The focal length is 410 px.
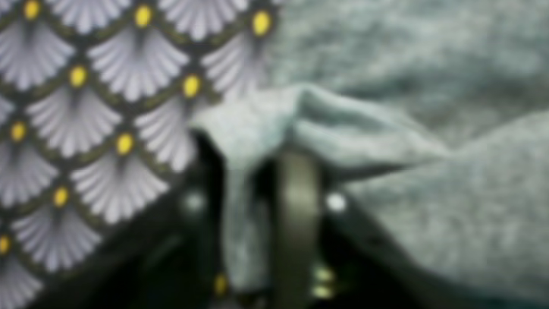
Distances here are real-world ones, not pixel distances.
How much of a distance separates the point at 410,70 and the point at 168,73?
0.238 feet

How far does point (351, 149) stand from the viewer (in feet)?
0.368

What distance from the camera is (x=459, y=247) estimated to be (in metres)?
0.102

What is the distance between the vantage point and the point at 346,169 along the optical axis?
11.2 cm

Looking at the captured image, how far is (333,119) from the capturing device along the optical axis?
0.114m

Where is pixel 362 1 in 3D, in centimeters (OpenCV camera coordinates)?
(2.3, -4.0, 11.7)

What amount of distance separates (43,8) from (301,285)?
0.410 ft

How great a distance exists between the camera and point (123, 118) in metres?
0.135

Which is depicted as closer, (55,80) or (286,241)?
(286,241)

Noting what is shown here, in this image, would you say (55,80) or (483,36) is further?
(55,80)

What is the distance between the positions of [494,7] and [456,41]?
0.012 m

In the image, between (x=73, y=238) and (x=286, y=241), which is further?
(x=73, y=238)

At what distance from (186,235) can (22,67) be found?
10.1cm

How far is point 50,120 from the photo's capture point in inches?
5.47

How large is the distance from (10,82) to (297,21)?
0.101 m

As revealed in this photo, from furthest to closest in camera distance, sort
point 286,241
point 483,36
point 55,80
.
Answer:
point 55,80
point 483,36
point 286,241

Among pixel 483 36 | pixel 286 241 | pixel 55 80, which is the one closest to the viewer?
pixel 286 241

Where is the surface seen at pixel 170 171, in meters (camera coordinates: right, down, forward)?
(-0.034, 0.006, 0.132)

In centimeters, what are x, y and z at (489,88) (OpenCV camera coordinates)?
(5.6, -1.7, 11.3)

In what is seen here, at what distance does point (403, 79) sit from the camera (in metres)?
0.115

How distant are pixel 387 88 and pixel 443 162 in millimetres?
25

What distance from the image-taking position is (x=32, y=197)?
138 mm

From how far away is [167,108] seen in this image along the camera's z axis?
5.26 inches
